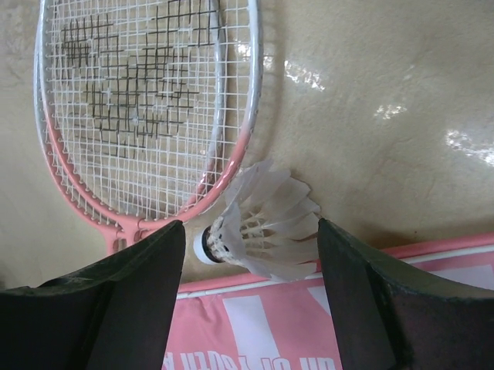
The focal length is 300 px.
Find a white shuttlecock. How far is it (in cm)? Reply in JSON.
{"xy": [263, 234], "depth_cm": 19.9}
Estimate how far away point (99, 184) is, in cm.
25.6
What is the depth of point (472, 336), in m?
0.048
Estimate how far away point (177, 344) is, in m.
0.206
